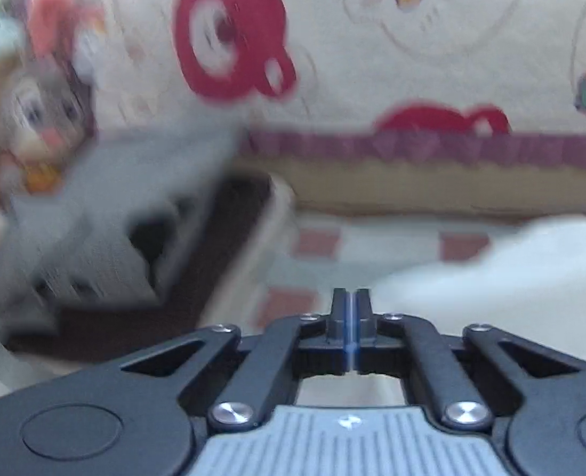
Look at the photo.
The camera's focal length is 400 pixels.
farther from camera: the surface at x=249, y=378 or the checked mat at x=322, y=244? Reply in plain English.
The checked mat at x=322, y=244.

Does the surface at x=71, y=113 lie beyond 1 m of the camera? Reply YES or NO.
NO

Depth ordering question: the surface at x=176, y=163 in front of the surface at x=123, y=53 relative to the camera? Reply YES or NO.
YES

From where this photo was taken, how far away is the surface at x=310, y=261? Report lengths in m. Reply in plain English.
Approximately 0.558 m.

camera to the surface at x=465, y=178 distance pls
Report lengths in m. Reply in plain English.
The depth is 0.527 m.

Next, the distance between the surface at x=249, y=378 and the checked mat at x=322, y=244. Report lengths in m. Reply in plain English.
~0.514 m

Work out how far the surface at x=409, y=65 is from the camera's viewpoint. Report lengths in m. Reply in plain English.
Maybe 0.468 m.

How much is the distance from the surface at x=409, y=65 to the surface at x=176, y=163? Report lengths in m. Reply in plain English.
Approximately 0.316 m.

